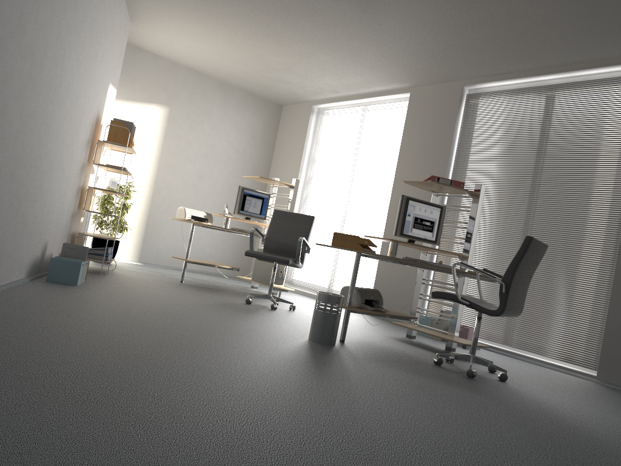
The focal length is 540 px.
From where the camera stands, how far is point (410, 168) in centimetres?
678

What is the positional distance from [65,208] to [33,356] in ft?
10.3

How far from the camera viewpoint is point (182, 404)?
2.02 m

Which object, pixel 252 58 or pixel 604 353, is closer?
pixel 604 353

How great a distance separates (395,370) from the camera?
3.50 m

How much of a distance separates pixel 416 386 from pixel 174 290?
10.0ft

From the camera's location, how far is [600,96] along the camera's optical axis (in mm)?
5213

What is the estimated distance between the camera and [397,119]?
7.17 metres

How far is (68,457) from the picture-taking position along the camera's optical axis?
142 cm

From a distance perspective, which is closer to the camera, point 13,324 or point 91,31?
point 13,324

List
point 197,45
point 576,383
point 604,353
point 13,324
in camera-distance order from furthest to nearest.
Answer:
1. point 197,45
2. point 604,353
3. point 576,383
4. point 13,324

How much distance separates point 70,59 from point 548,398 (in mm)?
4294

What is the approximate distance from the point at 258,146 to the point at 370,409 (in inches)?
273

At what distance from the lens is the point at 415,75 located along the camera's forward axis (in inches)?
257

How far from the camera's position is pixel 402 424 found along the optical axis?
2.31 metres

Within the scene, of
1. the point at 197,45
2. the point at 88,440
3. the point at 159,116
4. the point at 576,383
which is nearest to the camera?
the point at 88,440

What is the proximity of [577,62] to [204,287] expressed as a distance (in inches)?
182

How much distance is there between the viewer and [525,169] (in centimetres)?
567

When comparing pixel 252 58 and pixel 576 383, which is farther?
pixel 252 58

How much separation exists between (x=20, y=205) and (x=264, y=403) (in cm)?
251

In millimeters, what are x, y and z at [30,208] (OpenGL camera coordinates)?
(-2061, 180, -3952)

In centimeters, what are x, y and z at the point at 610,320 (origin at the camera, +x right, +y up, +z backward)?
(265, -77, -474)

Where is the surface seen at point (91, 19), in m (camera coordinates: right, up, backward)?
(-1.89, 1.85, -4.65)
